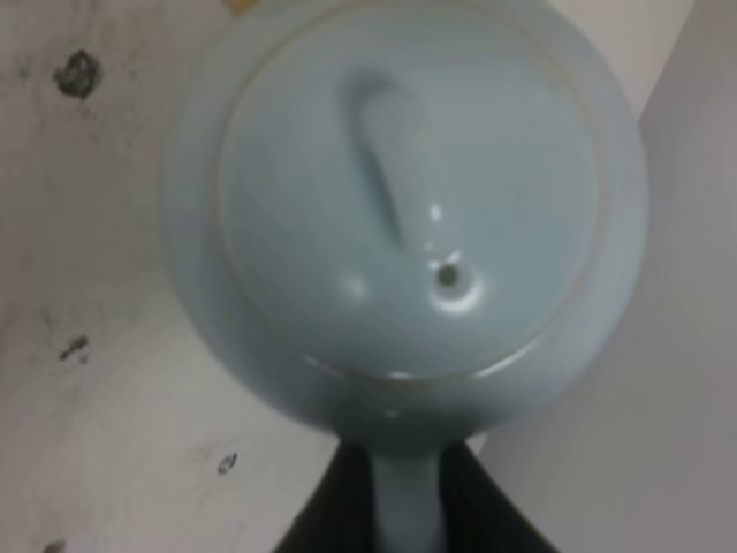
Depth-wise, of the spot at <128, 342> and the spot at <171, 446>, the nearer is the spot at <128, 342>.
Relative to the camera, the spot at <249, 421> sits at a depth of 28 cm.
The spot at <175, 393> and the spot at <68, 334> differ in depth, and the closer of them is the spot at <68, 334>.
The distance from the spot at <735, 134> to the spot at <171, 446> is 33 cm.
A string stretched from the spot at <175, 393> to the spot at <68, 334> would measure 5 cm.
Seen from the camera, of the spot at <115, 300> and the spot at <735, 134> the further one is the spot at <735, 134>.
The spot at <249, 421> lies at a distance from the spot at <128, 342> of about 8 cm.
